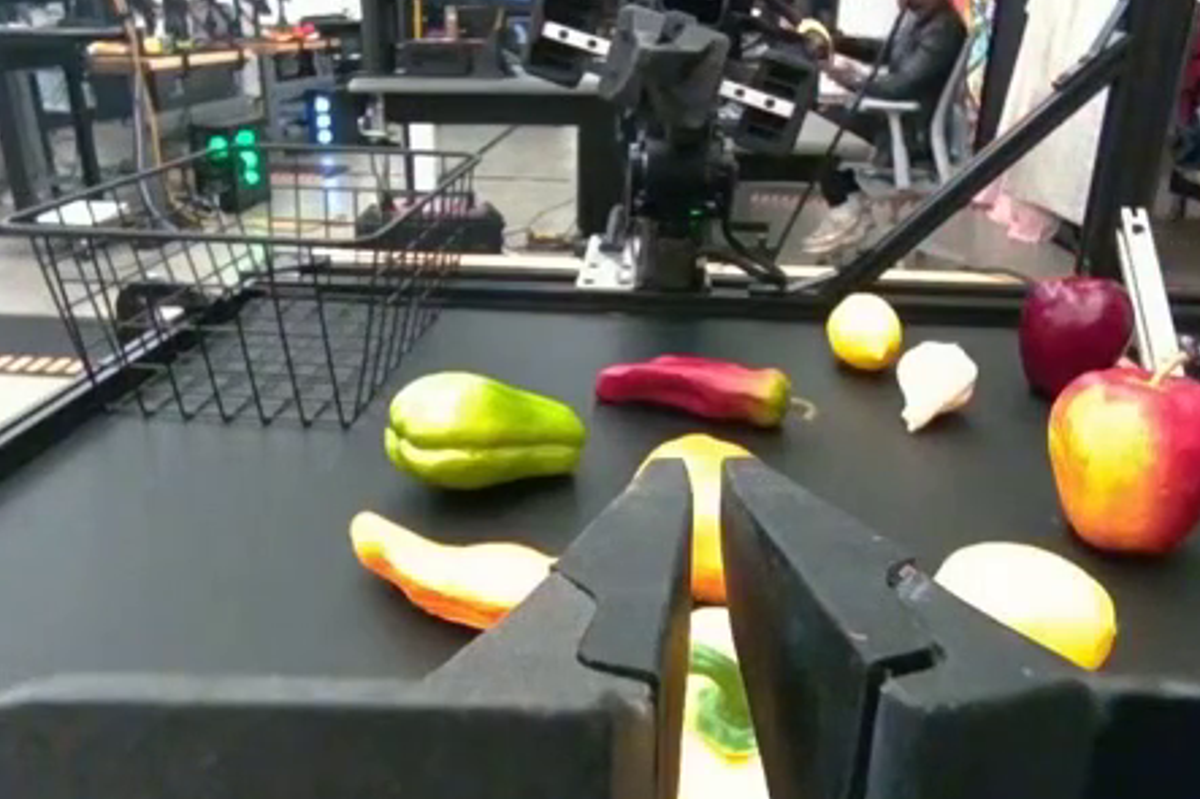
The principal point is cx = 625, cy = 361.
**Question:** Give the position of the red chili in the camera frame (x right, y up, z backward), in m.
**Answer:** 0.060, -0.019, -0.540

